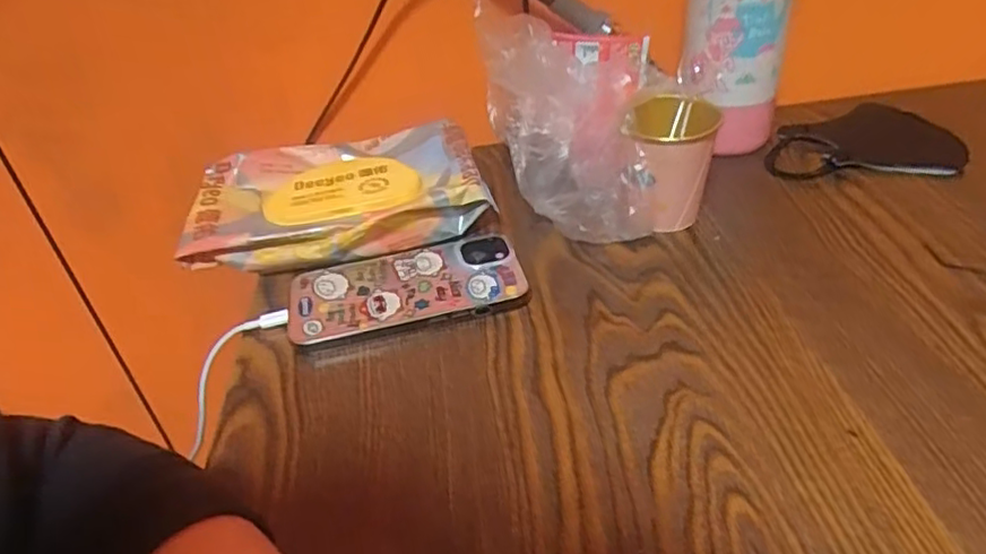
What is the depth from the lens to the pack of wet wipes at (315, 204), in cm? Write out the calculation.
Edges: (174, 255), (495, 202)
Actual size across the line of sight ≈ 24.2 cm
Size in the image = √((495 − 174)² + (255 − 202)²) = 325 px
Focal length ≈ 670 px
Depth = focal length × actual size / size in the image = 670 × 24.2 / 325 = 49.9 cm
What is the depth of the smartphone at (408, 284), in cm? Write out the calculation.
Edges: (288, 313), (520, 263)
Actual size across the line of sight ≈ 15.3 cm
Size in the image = √((520 − 288)² + (313 − 263)²) = 237 px
Depth = focal length × actual size / size in the image = 670 × 15.3 / 237 = 43.3 cm
